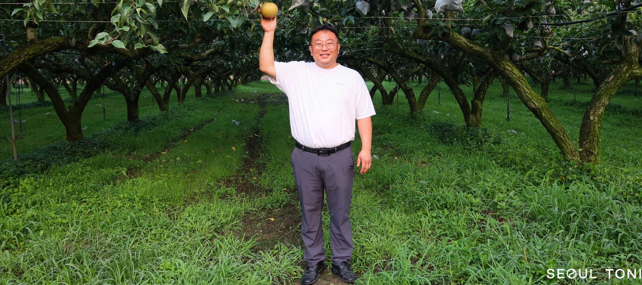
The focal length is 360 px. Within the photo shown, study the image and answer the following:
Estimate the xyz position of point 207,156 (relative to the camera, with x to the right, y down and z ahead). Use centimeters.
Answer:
(-199, 25, 628)

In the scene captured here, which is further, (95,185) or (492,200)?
(95,185)

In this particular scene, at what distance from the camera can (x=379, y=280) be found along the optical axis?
2.55 metres

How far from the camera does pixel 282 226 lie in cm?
371

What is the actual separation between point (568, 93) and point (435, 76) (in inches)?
581

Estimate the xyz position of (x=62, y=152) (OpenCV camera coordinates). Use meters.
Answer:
(-4.44, 0.16, 6.16)

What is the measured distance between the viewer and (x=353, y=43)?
29.2ft

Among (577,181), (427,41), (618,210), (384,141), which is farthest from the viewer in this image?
(384,141)

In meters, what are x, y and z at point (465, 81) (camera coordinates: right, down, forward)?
(3.53, -1.49, 8.72)

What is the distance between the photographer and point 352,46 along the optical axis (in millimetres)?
9490

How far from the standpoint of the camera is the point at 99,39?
216 cm

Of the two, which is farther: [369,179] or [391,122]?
[391,122]

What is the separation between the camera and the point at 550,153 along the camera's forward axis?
5075 millimetres

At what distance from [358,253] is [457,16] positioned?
4.75 m

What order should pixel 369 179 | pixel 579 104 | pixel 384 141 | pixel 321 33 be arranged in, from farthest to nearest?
pixel 579 104, pixel 384 141, pixel 369 179, pixel 321 33

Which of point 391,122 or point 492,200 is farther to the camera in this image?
point 391,122

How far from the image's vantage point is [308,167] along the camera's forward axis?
2.46 metres

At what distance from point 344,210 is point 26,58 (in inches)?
161

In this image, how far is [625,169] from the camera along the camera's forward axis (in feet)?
13.4

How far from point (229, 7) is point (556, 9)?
17.0 ft

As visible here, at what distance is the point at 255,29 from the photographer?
515cm

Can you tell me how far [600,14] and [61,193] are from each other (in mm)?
6923

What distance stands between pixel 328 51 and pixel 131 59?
20.9 ft
